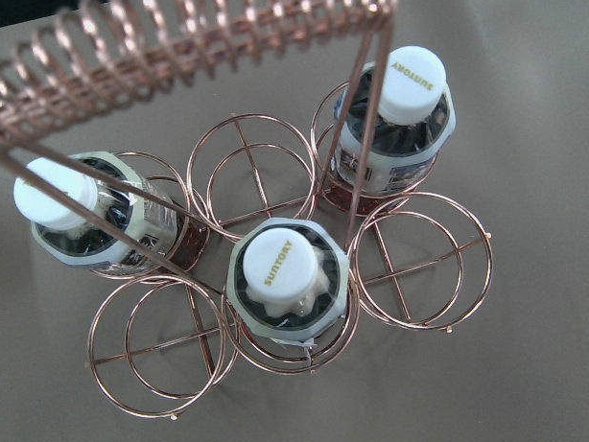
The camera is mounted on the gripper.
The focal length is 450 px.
(1) Distance of the spot at (526, 331) from camera < 0.9 m? Answer in JSON.
Solution: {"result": true}
(2) Distance of the spot at (307, 218) from camera < 0.6 m? Answer in JSON.
Solution: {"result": true}
(3) Distance of the spot at (10, 350) from camera < 0.31 m? Answer in JSON.
Solution: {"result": false}
(4) Distance of the spot at (34, 148) from camera < 0.2 m? Answer in JSON.
Solution: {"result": true}
